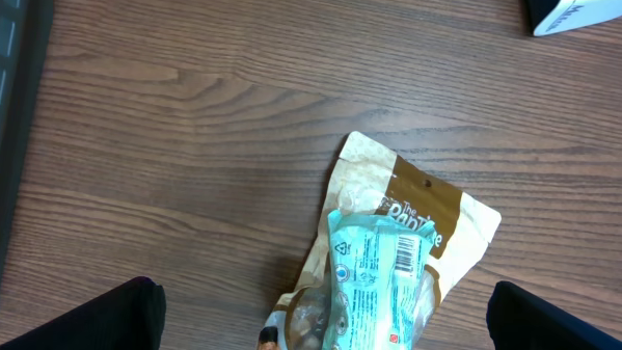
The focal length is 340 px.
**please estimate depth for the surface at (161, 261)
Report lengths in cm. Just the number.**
30.1

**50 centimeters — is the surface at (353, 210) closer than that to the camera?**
Yep

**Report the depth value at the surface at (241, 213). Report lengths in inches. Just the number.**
11.8

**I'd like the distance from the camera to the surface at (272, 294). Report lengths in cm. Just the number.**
29.8

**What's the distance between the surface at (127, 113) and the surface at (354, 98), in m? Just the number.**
0.202

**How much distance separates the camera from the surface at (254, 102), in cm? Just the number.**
29.9

